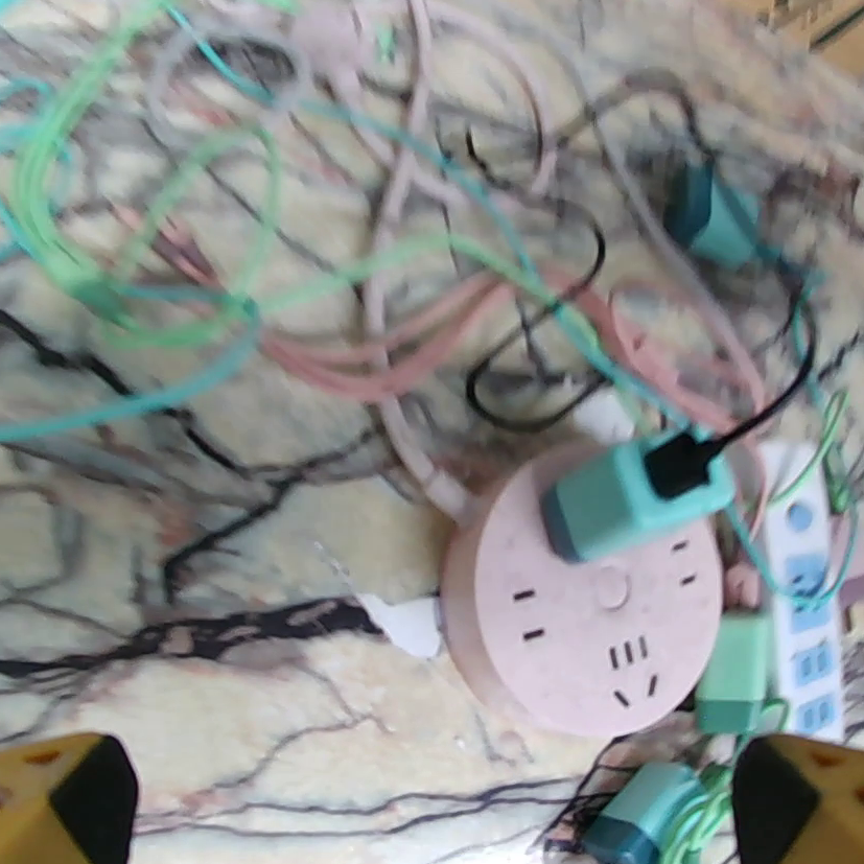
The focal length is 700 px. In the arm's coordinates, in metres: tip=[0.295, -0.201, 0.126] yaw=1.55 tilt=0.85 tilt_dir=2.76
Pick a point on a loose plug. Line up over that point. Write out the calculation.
Loose plug: pixel (714, 218)
Where the gripper would land: (255, 703)
Error right in the picture: about 0.195 m
Error up in the picture: about 0.208 m
Picture right, in the arm's axes = (cos(yaw), sin(yaw)) = (cos(1.55), sin(1.55)) = (0.021, 1.000)
Picture up, in the arm's axes = (-sin(yaw), cos(yaw)) = (-1.000, 0.021)
Move = error right * picture right + error up * picture up = 0.195 * (0.021, 1.000) + 0.208 * (-1.000, 0.021) = (-0.204, 0.199) m
New position = tip + move = (0.295, -0.201) + (-0.204, 0.199) = (0.091, -0.002) m
Distance to move = sqrt((-0.204)^2 + 0.199^2) = 0.285 m
Lined up already (within 0.02 m)? 0.285 >= 0.02, so no
